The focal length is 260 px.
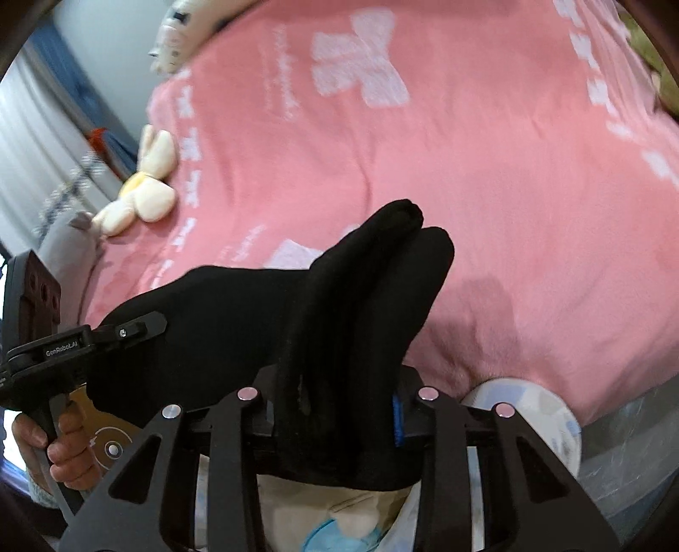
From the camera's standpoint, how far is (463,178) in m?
0.301

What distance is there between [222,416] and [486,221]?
11.37 inches

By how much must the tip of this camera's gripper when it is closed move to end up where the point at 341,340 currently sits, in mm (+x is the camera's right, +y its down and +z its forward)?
(1, -12, -29)

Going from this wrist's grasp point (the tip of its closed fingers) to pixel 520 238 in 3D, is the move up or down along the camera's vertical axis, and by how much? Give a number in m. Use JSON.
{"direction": "up", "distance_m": 0.076}

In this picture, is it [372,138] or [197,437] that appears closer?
[197,437]

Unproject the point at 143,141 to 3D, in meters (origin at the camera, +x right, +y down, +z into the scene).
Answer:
(-0.741, -0.526, 0.708)

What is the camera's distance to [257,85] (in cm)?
52.7

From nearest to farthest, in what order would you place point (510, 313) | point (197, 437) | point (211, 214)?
point (197, 437) < point (510, 313) < point (211, 214)

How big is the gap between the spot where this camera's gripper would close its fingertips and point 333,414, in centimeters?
4.1

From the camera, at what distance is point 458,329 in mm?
210

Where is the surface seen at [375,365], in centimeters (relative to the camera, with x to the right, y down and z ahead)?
(1.4, 3.2, 9.2)

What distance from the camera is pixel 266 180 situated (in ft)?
1.902

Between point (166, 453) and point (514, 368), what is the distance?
22.2cm

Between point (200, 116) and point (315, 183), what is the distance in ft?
1.577

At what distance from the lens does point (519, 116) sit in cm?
31.8

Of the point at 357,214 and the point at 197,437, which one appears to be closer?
the point at 197,437

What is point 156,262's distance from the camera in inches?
27.42

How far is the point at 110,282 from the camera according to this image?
1.949 feet

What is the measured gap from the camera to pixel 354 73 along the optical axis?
0.456 m

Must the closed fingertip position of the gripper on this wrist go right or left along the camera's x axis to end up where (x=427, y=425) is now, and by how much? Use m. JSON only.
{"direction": "right", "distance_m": 0.027}

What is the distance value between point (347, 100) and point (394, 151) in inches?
6.99

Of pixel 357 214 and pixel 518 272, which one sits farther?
pixel 357 214

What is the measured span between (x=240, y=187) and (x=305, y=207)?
244 mm

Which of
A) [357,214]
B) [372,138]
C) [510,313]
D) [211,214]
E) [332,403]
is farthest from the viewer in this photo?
[211,214]

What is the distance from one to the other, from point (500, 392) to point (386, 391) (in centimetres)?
13.7

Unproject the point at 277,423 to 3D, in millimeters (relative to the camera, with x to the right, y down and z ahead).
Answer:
(-18, 45, 72)

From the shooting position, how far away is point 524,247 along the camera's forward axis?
20.9 centimetres
